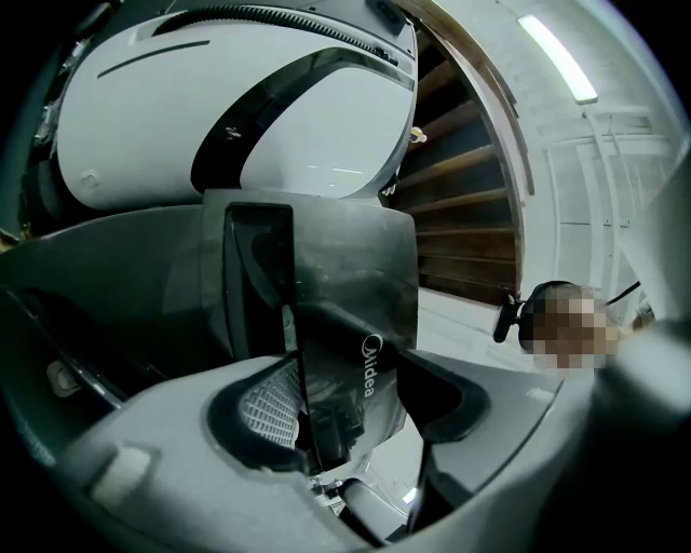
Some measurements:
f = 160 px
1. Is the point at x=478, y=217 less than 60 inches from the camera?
yes
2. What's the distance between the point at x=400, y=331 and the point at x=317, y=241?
3.2 inches
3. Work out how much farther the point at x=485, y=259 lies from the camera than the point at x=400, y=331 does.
39.8 inches
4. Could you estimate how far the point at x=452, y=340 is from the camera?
69.0 inches
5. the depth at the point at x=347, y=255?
3.8 inches
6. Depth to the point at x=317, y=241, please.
3.5 inches
